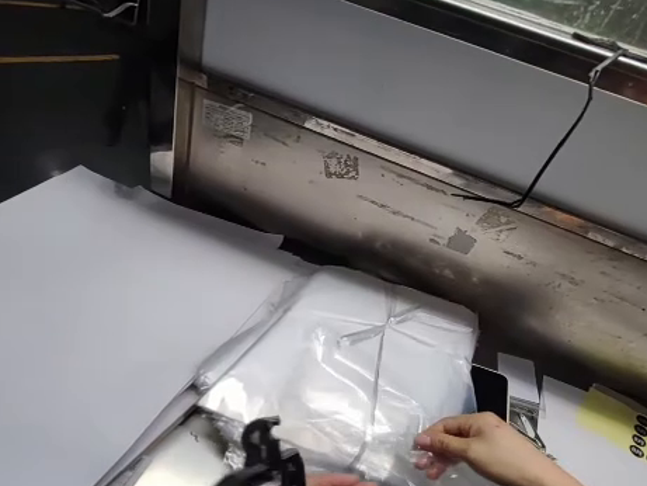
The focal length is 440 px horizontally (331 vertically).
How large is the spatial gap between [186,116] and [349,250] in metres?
0.310

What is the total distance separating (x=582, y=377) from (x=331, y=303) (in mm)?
381

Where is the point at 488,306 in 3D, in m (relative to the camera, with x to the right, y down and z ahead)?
(0.223, 0.112, 0.576)

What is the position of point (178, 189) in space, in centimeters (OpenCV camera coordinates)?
(-21.7, -10.4, 70.6)

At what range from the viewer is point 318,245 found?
0.647 m

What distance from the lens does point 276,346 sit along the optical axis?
41.7 cm

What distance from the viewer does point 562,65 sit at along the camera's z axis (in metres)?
0.263

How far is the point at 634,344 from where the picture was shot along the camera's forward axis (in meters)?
0.510

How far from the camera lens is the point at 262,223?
0.673 meters

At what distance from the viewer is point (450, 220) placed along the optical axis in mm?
529

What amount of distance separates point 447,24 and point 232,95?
34.2 cm

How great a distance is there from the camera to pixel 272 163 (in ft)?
1.965

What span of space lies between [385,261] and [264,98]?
30.0 centimetres

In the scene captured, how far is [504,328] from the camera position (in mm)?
588

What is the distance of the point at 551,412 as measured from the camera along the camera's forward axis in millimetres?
499

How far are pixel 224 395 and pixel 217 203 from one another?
417 mm

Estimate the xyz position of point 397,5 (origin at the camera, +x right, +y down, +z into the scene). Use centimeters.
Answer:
(4.5, -18.5, 29.2)
